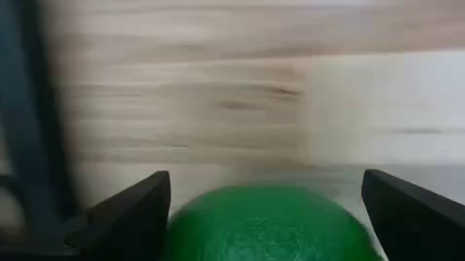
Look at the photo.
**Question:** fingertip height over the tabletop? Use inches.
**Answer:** 1.0 inches

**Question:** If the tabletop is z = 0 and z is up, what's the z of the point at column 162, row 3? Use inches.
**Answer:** 0.0 inches

